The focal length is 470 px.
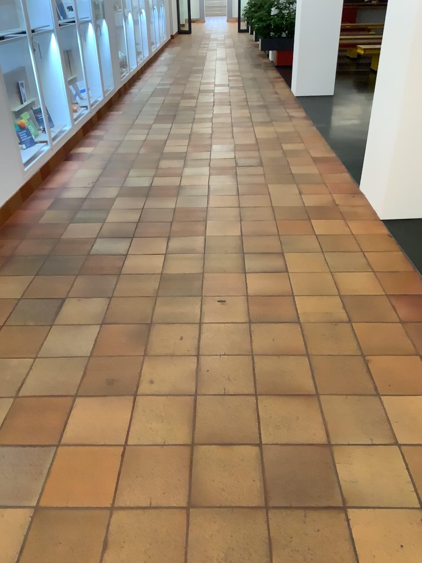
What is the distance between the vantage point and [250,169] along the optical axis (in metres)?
4.32

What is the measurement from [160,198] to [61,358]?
1.95m

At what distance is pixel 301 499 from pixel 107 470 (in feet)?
2.20

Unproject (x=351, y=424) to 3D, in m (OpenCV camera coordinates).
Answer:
(0.54, 0.57, 1.78)

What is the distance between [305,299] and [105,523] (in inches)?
58.9

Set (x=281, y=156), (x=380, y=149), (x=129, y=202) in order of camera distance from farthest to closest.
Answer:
(x=281, y=156) → (x=129, y=202) → (x=380, y=149)

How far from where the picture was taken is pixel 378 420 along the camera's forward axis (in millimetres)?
1797

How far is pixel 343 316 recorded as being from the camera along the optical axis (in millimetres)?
2379

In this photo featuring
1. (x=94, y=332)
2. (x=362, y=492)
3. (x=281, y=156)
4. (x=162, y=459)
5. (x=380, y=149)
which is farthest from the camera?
(x=281, y=156)

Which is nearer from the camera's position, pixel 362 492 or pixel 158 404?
pixel 362 492

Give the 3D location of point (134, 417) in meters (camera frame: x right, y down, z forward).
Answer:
(-0.30, 0.56, 1.85)

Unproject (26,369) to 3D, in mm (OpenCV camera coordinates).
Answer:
(-829, 424, 2111)

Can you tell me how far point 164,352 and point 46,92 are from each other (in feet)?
10.3

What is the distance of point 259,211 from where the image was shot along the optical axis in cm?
354

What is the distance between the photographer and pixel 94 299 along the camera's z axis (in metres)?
2.59

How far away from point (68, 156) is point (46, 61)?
93 centimetres

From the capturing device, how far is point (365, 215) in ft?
11.3

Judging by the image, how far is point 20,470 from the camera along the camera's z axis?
166 cm

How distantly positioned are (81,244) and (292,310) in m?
1.54

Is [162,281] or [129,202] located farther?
[129,202]

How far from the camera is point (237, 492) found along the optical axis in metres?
1.56

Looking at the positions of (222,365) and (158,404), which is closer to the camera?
(158,404)

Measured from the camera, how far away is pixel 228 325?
235 cm
